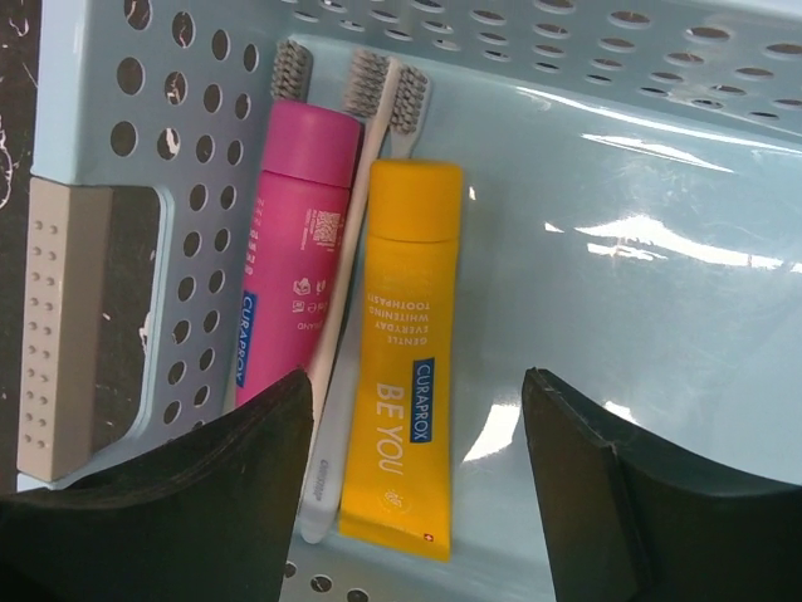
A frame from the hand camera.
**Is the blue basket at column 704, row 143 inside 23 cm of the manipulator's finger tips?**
yes

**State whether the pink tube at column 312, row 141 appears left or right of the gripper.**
left

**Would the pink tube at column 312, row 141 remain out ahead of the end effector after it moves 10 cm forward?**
no

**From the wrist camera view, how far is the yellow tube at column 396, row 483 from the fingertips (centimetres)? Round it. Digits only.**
7

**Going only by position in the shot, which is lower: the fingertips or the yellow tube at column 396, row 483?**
the yellow tube at column 396, row 483

